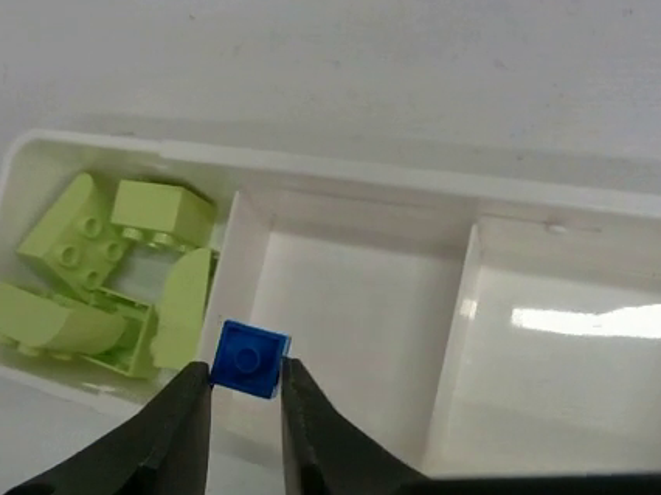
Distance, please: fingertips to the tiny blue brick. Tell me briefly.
The straight-line distance between the gripper tips and the tiny blue brick is 0.2in.
